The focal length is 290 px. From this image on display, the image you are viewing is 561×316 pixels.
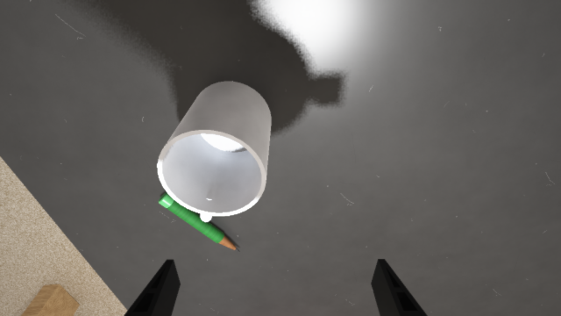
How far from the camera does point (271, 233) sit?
369 millimetres

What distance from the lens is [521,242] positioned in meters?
0.372

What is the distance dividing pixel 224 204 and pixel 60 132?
0.645 ft

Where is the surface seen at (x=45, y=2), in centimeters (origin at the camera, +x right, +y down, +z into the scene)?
(-18.4, -12.2, 22.5)

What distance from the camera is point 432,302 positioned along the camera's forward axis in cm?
45.2

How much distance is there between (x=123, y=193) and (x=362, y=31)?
30.5 centimetres

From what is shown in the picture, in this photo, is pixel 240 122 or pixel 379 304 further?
pixel 240 122

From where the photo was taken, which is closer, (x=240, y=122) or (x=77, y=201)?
(x=240, y=122)

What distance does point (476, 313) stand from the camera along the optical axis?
469 millimetres

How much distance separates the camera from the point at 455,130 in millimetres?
283

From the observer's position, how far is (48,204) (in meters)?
0.347

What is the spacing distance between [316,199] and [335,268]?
133 millimetres

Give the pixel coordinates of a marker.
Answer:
(195, 221)

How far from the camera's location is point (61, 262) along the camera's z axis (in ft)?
5.773

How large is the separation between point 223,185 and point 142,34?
0.142 m

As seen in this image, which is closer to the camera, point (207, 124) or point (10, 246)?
point (207, 124)

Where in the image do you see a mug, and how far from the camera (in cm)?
(217,160), 27.9 cm

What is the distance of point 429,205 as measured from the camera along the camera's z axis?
33.9 centimetres

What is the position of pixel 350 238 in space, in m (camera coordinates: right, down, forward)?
(0.090, 0.104, 0.372)
